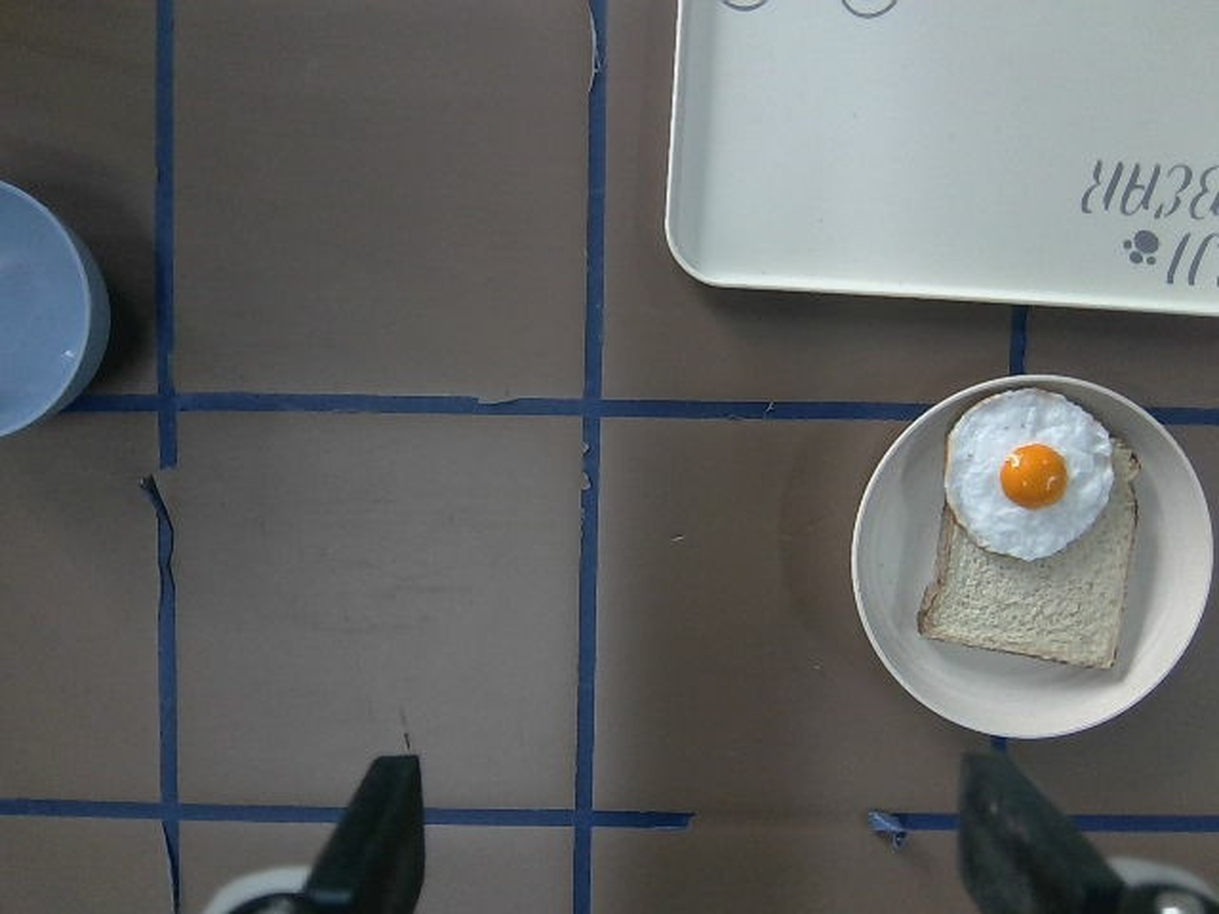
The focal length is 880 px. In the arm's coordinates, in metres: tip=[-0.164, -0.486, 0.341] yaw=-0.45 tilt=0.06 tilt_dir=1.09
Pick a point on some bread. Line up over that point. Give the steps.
Bread: pixel (1052, 608)
Where the gripper would land: (636, 530)
Error right in the picture ≈ 0.232 m
Error up in the picture ≈ -0.043 m
Picture right, in the arm's axes = (cos(yaw), sin(yaw)) = (cos(-0.45), sin(-0.45)) = (0.900, -0.435)
Picture up, in the arm's axes = (-sin(yaw), cos(yaw)) = (0.435, 0.900)
Move = error right · picture right + error up · picture up = 0.232 · (0.900, -0.435) + (-0.043) · (0.435, 0.900) = (0.190, -0.140) m
Goal = tip + move = (-0.164, -0.486) + (0.190, -0.140) = (0.026, -0.626) m
Distance to move = √(0.190² + (-0.140)²) = 0.236 m
Lined up already (within 0.02 m)? 0.236 ≥ 0.02, so no
